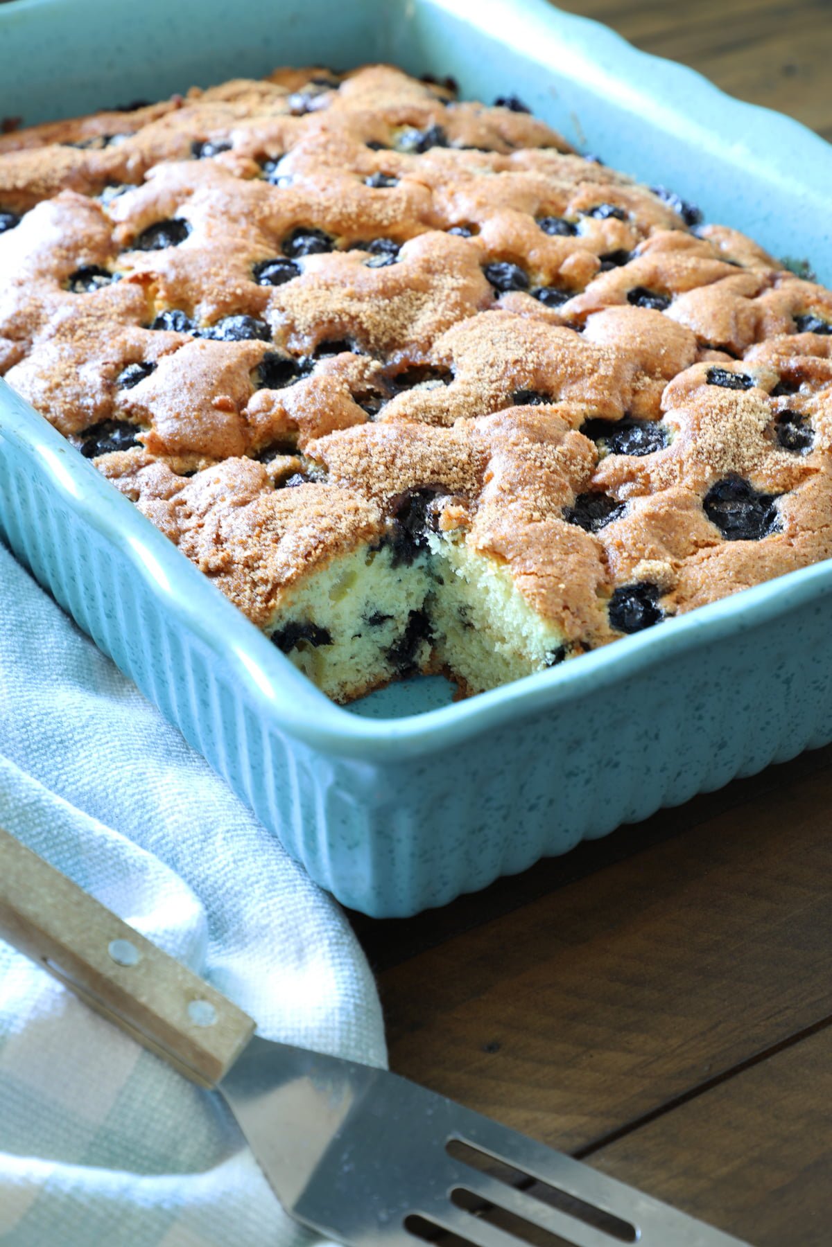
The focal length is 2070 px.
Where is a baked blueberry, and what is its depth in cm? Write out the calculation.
Location: (627, 436)
Edges: (580, 430), (666, 439)
Span in pixels = √((666 - 580)² + (439 - 430)²) = 86 px
Actual span ≈ 1.9 cm
Depth = focal length · actual span / span in pixels = 2070 · 1.9 / 86 = 45.7 cm
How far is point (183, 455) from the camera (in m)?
0.447
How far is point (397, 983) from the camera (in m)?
0.390
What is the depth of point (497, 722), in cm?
35.7
